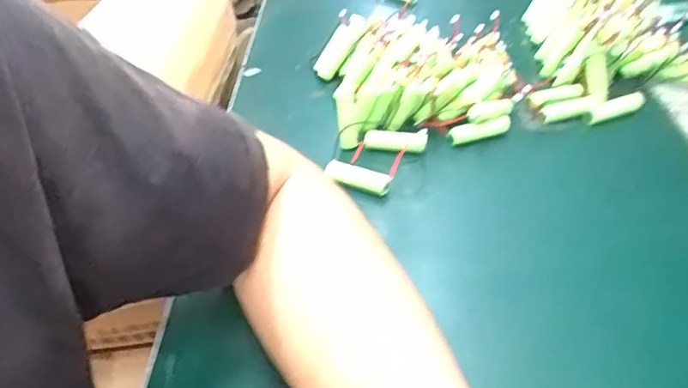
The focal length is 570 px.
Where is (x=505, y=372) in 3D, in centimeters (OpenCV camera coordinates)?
(10.5, 11.7, 37.3)

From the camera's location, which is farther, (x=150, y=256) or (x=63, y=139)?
(x=150, y=256)

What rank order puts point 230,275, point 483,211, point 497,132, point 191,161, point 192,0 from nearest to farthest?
point 191,161 < point 230,275 < point 483,211 < point 497,132 < point 192,0

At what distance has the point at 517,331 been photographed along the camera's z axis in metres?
0.381

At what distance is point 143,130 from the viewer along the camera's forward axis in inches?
9.73

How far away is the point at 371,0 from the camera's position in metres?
0.769

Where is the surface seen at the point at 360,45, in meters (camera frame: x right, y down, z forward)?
(0.016, -0.143, 0.554)

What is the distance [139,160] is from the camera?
24.5cm

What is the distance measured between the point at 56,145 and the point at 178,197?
0.213 ft

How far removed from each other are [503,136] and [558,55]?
13.5cm

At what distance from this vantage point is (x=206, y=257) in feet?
0.966

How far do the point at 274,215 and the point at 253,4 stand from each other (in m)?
0.827

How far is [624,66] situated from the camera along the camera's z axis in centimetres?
55.2

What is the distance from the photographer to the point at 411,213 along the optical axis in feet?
1.374

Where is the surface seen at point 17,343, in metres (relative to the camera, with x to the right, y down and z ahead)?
(-0.131, 0.060, 0.229)

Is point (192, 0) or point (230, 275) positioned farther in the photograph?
point (192, 0)

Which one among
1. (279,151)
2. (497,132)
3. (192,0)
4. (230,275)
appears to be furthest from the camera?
(192,0)

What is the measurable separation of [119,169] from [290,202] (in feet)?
0.352

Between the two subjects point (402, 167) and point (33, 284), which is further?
point (402, 167)

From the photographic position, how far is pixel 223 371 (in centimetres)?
33.0

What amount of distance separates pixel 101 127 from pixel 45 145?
0.083 feet

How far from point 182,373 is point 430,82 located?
29.4cm

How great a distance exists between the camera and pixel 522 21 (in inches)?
26.27
